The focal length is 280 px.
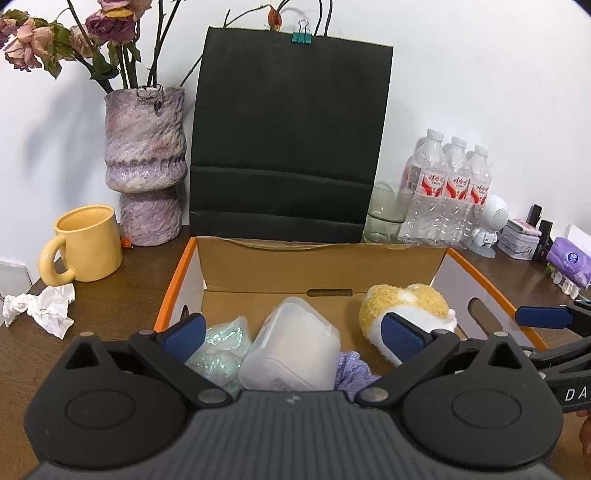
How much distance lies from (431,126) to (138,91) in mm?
503

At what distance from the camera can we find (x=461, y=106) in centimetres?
43.0

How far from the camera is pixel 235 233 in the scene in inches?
15.50

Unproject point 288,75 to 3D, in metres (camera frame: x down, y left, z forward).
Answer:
(-0.223, 0.007, 0.309)

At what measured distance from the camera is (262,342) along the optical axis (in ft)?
0.61

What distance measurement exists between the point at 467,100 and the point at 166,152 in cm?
56.5

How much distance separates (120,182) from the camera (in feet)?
1.06

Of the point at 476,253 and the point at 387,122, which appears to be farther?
the point at 476,253

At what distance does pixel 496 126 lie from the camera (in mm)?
448

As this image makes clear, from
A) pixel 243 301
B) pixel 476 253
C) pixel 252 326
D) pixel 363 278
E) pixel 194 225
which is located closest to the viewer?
pixel 252 326

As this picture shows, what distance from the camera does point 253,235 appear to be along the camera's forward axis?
0.40 metres

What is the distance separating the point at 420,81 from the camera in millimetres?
407

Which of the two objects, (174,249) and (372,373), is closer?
(372,373)

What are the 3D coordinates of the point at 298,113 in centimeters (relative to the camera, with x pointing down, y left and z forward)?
(-17.4, -0.5, 33.0)

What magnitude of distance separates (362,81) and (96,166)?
49.4 cm

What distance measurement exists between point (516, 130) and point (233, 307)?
2.315 ft

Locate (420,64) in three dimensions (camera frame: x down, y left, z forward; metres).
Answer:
(-0.340, -0.235, 0.390)

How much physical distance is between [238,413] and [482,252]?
0.64 meters

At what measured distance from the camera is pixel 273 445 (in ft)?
0.14

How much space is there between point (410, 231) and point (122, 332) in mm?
493

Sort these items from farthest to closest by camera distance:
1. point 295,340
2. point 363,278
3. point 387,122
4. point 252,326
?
point 387,122 > point 363,278 > point 252,326 > point 295,340

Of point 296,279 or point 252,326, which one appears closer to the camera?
point 252,326

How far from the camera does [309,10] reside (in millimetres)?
336
